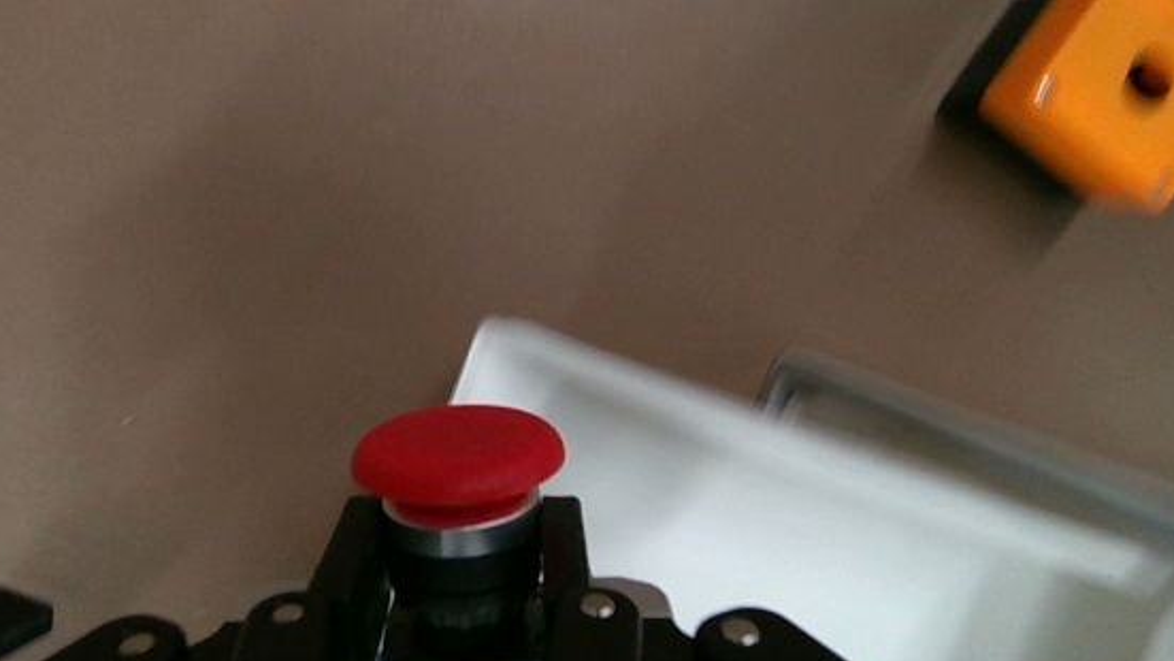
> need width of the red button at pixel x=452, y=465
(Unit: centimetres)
3.7 cm.
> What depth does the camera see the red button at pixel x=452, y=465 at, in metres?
0.140 m.
